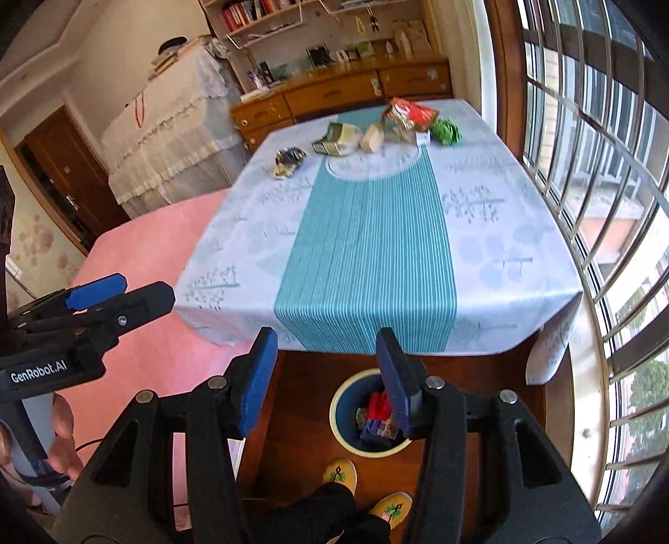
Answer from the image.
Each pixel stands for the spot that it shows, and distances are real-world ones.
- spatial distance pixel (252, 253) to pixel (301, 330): 156 mm
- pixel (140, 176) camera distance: 1648 mm
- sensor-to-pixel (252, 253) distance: 422 mm
